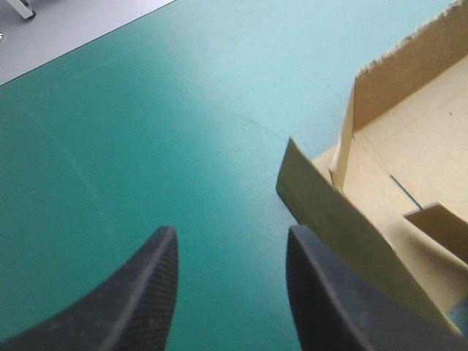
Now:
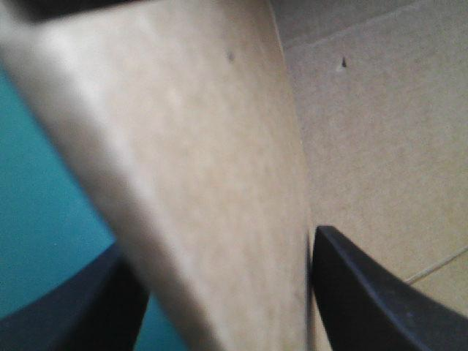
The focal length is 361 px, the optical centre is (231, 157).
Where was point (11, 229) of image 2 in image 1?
[155, 173]
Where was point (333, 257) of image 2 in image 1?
on the gripper
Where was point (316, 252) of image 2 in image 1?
on the gripper
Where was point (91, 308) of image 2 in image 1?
on the gripper
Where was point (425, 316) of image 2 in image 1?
on the gripper
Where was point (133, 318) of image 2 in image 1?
on the gripper
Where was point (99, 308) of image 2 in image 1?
on the gripper
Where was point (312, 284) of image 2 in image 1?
on the gripper
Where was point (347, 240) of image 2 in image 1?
on the gripper
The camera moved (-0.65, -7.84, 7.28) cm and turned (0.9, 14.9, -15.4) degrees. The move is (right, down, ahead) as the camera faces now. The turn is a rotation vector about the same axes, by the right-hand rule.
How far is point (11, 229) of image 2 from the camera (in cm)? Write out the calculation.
Match in image 1: (155, 173)
Lens distortion: small
Without the rotation = (155, 173) rotated by (-0.9, -14.9, 15.4) degrees = (47, 144)
Disparity in y = 144 − 229 = -85 px
Pixels from centre = 144 − 157 = -13 px
Depth = (focal length × move down − pixels from centre × move ahead) / disparity = (361 × (-7.84) − (-13) × 7.28) / (-85) = (-2830.24 − (-94.64)) / (-85) = -2735.6 / (-85) = 32.2 cm
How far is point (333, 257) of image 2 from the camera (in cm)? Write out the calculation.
Match in image 1: it moves with the camera, so can't triangulate
Depth ≈ 9.9 cm
